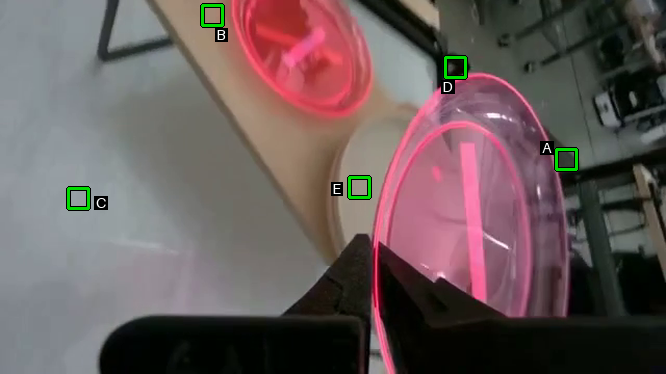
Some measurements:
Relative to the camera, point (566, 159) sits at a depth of 135.5 inches.
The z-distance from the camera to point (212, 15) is 10.8 inches.
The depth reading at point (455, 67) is 31.7 inches.
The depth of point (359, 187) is 12.3 inches.
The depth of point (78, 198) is 12.2 inches.
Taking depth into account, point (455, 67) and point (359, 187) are 24.8 inches apart.
